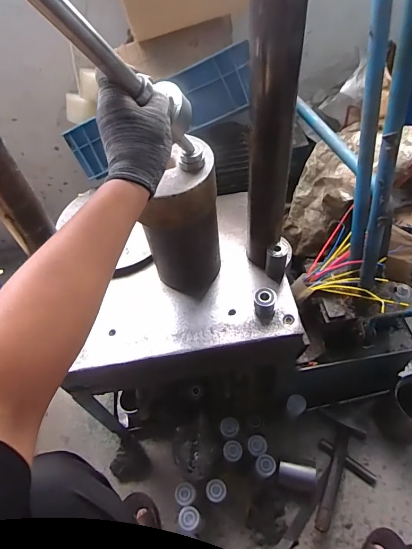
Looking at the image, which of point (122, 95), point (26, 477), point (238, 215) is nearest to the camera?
point (26, 477)

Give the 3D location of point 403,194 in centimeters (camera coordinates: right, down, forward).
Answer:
(58.6, -23.8, 109.7)

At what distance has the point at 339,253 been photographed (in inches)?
30.55

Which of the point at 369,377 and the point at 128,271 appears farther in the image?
the point at 369,377

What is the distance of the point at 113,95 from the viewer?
40.2cm

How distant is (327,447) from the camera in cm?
93.0

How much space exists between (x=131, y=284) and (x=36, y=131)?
65.0 centimetres

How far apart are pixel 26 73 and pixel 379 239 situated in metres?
0.974

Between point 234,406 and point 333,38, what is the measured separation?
3.300 ft

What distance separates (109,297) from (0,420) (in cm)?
44.2

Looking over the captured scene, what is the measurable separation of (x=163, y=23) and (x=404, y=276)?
919 millimetres

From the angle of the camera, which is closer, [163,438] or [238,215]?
[238,215]

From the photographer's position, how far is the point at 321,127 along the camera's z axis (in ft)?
2.539

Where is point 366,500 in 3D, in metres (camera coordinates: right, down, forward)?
(0.379, 0.533, 0.870)

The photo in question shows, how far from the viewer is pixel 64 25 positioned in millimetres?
332

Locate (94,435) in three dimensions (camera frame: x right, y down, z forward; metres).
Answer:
(-0.303, 0.435, 0.999)

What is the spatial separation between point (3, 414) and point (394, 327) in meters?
0.799

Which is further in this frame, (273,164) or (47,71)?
(47,71)

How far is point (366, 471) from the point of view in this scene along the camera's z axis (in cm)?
90.0

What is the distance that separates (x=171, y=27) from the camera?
0.720m

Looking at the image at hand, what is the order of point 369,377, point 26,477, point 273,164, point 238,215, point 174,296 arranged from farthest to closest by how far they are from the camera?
1. point 369,377
2. point 238,215
3. point 174,296
4. point 273,164
5. point 26,477

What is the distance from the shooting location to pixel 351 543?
820mm

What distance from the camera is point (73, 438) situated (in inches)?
39.10
